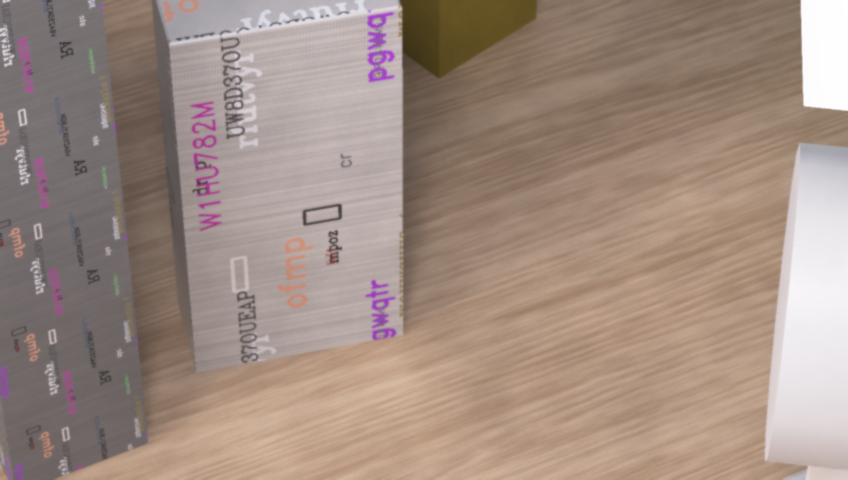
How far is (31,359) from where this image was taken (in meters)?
1.031

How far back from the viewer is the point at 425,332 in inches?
44.86

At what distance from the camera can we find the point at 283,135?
1041mm

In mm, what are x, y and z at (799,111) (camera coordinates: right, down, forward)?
(169, -58, 1236)

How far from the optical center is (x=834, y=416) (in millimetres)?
860

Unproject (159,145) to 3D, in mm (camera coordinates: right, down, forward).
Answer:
(-117, -42, 1219)

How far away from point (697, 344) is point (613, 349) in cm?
3.5

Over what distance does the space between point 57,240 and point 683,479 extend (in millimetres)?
269

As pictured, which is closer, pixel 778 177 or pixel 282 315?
pixel 282 315

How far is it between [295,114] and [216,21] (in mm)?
53

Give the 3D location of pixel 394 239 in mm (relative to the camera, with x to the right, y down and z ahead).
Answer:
(-12, 0, 1096)

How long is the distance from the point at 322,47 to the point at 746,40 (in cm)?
31.7

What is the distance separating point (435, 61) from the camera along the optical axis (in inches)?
49.03

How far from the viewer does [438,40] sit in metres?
1.235

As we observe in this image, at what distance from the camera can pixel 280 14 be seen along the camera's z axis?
100.8cm

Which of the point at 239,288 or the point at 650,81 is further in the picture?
the point at 650,81

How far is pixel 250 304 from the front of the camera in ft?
3.615

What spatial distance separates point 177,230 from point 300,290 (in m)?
0.055

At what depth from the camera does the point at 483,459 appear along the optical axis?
109.1cm

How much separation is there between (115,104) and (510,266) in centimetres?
20.3
